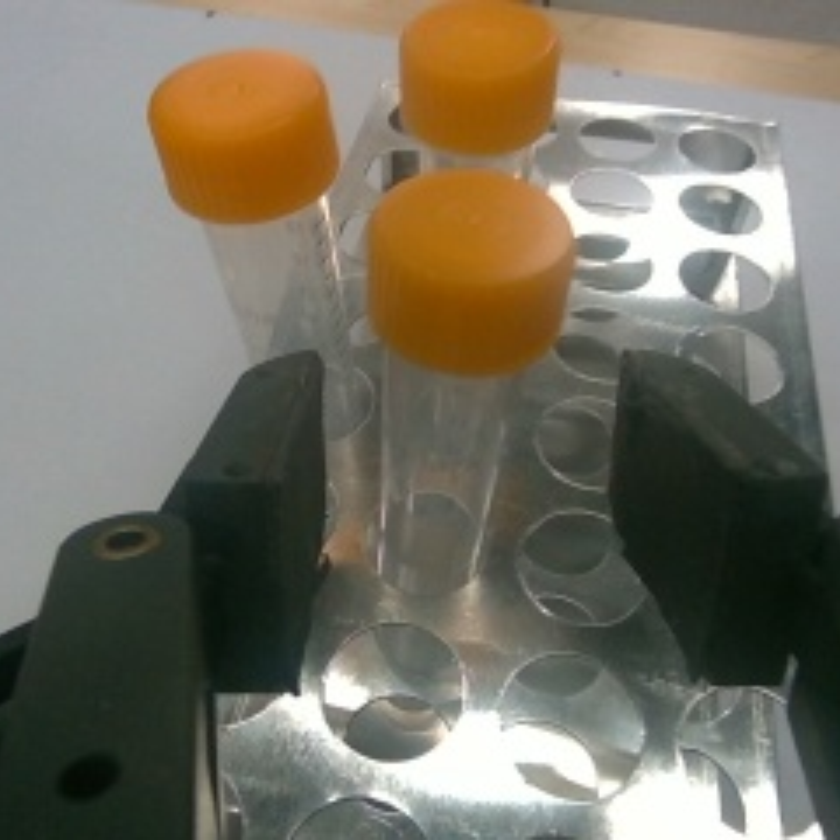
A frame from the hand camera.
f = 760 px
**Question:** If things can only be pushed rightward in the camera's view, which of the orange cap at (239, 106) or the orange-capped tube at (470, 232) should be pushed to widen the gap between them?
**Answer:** the orange-capped tube

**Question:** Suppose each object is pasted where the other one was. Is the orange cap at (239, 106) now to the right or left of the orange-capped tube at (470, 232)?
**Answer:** right

